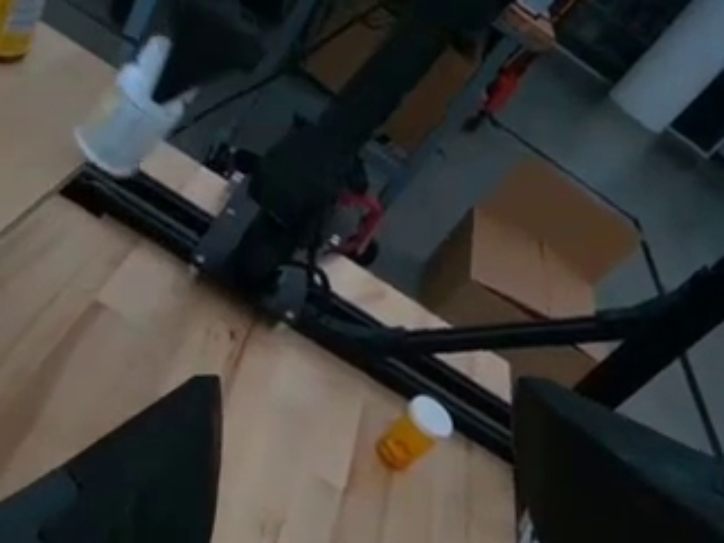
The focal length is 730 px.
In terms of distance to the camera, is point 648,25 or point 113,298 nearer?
point 113,298

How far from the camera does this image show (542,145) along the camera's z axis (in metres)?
4.934

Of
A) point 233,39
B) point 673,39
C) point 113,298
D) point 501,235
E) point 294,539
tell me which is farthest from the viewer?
point 673,39

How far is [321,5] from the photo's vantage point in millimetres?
2644

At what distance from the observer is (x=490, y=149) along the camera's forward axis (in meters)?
4.621

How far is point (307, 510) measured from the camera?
0.615 meters

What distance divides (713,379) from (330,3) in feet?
9.430

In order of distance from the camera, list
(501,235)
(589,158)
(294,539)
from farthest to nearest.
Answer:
(589,158) → (501,235) → (294,539)

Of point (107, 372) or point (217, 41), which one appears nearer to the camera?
point (217, 41)

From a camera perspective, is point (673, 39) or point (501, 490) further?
point (673, 39)

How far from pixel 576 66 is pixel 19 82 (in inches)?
243.40

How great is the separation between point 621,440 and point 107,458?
0.185ft

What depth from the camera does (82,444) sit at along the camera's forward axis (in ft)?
1.740

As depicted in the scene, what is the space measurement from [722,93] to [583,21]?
1.237 metres

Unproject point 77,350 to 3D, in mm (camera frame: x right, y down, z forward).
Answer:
(-236, 66, 589)

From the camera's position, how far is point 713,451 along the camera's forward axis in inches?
135.04

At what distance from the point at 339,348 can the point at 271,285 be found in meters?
0.102

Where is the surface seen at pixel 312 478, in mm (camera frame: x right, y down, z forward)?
(-45, 184, 642)

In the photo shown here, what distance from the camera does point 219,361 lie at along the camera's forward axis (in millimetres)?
679

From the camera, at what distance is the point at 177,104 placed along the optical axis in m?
0.495

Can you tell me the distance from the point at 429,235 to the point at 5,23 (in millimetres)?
2779

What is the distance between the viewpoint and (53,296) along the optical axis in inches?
24.20

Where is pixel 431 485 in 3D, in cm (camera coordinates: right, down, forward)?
(6.8, 21.4, 73.0)
